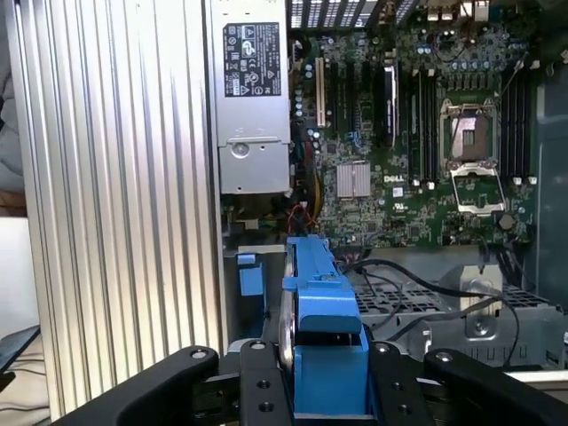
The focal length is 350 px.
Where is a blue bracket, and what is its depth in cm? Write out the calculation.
Position in the image: (251, 279)
Endpoints: (248, 254), (252, 294)
Apparent size = √((252 - 248)² + (294 - 254)²) = 40 px
Actual size ≈ 4.1 cm
Depth = focal length × actual size / apparent size = 350 × 4.1 / 40 = 35.9 cm
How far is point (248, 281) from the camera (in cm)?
34.2
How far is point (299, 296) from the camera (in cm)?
10.4
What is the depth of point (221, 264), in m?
0.329
